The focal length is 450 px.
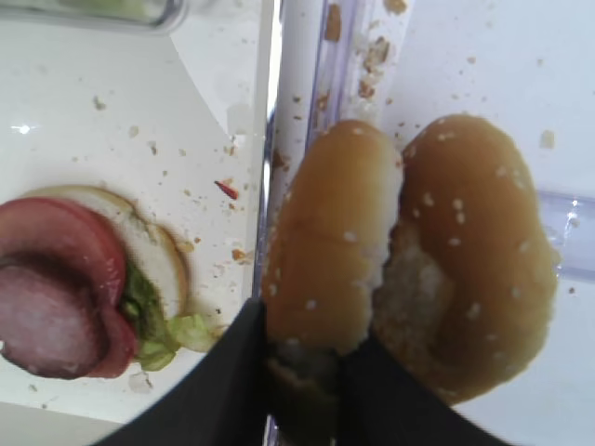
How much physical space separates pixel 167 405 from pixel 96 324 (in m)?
0.125

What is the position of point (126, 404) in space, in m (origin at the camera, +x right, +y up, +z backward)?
(-0.092, -0.104, -0.242)

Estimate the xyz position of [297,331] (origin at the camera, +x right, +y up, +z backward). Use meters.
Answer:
(0.000, -0.024, -0.088)

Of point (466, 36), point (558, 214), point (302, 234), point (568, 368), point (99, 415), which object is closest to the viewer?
point (302, 234)

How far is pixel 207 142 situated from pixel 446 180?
0.328ft

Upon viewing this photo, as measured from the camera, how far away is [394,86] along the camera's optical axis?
16.4cm

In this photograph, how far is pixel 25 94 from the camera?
0.583 feet

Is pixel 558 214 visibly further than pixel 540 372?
No

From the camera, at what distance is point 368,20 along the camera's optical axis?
156 mm

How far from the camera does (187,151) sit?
180mm

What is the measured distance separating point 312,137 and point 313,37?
3.6 cm

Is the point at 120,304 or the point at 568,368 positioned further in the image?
the point at 568,368

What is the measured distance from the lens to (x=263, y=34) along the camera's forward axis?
0.160m

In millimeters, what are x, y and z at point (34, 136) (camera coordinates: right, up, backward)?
(-107, 29, -185)

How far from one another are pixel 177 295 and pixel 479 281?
130 millimetres

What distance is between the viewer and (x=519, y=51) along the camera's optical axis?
0.155 metres

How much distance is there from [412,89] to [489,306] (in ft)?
0.294

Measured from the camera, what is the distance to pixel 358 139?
0.091 metres

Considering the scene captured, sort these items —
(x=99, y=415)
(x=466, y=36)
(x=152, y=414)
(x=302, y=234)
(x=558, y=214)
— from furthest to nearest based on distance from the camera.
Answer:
(x=99, y=415), (x=558, y=214), (x=466, y=36), (x=302, y=234), (x=152, y=414)

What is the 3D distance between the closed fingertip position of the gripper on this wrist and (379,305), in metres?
0.025

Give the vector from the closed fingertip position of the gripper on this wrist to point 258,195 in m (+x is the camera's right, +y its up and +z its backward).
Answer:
(-0.017, 0.038, -0.066)

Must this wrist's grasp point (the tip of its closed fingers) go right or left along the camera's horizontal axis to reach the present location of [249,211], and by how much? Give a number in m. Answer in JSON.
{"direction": "left", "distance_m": 0.021}

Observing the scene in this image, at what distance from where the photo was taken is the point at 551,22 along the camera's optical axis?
15.0cm

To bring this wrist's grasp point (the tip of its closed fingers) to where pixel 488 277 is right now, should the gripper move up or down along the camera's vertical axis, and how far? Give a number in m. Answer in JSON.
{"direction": "up", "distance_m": 0.018}

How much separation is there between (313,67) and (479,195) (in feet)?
0.278

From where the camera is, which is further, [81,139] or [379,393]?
[81,139]

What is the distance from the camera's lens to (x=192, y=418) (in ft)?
0.217
